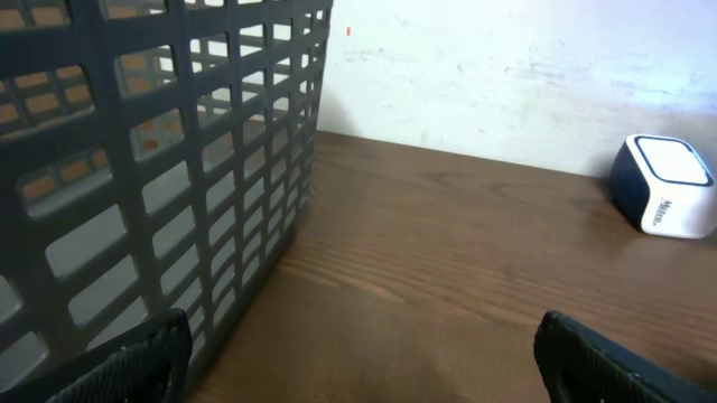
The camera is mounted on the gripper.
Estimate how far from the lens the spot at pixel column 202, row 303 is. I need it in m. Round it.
approx. 0.20 m
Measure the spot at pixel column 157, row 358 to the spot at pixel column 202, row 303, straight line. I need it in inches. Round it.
approx. 5 in
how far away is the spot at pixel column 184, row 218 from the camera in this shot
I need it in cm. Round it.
approx. 17 cm
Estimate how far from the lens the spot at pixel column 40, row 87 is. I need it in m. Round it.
approx. 0.29 m
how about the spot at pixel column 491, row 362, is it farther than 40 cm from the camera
no
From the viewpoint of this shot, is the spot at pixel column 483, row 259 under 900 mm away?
yes
